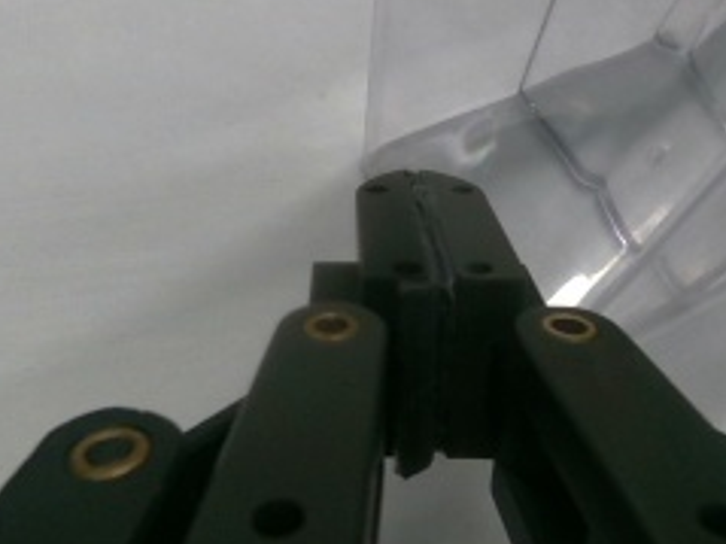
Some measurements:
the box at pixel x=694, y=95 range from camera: 6.2 inches
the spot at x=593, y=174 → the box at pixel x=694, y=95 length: 1.6 inches
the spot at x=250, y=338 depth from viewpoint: 4.6 inches
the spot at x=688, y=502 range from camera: 2.2 inches
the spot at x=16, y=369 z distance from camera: 4.4 inches
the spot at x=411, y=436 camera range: 3.4 inches
